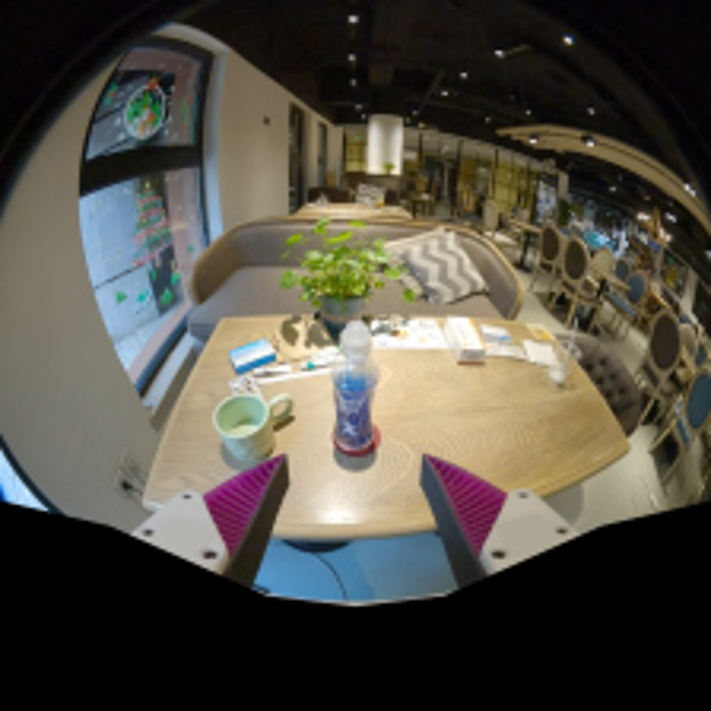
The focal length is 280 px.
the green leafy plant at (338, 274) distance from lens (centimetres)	63.7
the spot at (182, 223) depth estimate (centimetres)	131.9
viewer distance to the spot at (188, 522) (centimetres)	7.0
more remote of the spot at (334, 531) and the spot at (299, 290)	spot at (299, 290)
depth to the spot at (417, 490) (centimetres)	41.7
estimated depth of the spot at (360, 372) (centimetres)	36.6
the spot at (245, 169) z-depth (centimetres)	180.4
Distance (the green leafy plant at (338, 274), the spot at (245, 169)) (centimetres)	200.2
